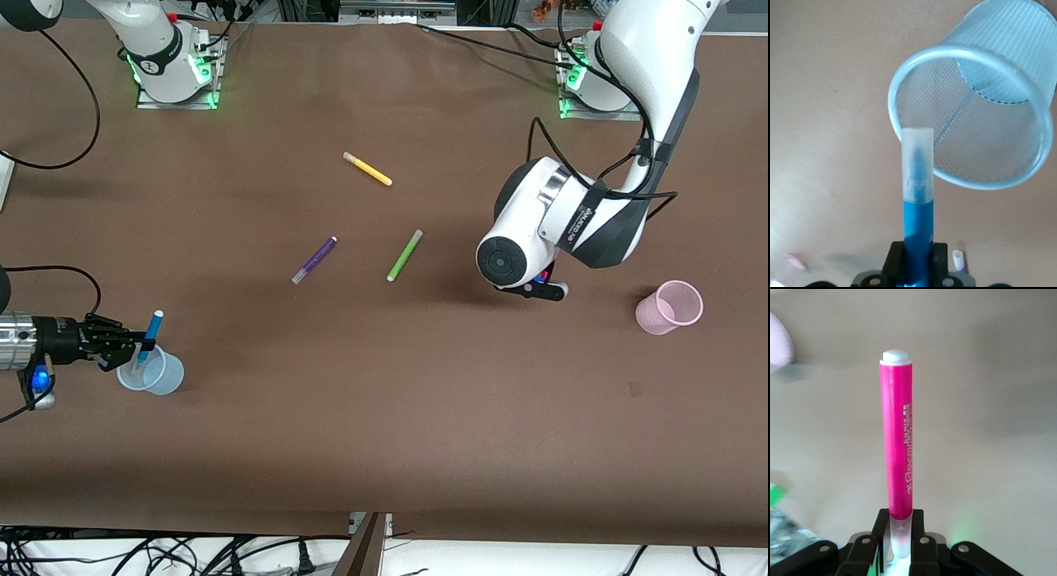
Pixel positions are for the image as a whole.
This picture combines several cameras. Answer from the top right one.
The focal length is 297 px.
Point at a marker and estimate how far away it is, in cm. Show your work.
Position in the image: (918, 221)
Opposite edges: (904, 232), (933, 231)
Size in the image = √((933 − 904)² + (232 − 231)²) = 29 px
Real size ≈ 1.4 cm
Depth = focal length × real size / size in the image = 297 × 1.4 / 29 = 14.3 cm
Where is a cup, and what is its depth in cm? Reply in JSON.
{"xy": [1000, 99], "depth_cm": 24.1}
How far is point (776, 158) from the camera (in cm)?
50.9
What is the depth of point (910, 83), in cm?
16.8
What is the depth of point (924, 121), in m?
0.194
